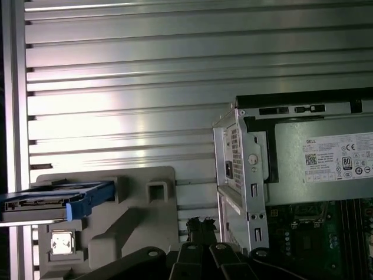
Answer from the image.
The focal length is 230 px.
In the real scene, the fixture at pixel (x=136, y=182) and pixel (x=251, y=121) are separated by 8.8 inches, point to point.
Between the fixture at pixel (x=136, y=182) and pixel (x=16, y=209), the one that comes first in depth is pixel (x=16, y=209).
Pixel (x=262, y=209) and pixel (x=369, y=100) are 5.5 inches apart.
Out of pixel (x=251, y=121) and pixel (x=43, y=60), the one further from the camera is pixel (x=43, y=60).
